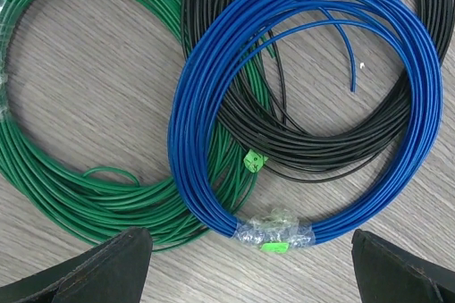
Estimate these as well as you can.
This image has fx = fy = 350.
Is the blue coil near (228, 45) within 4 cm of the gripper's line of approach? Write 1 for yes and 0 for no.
0

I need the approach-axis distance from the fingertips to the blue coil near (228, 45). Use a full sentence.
Only counting the approach direction, the blue coil near (228, 45) is forward of the fingertip plane by 6.7 cm.

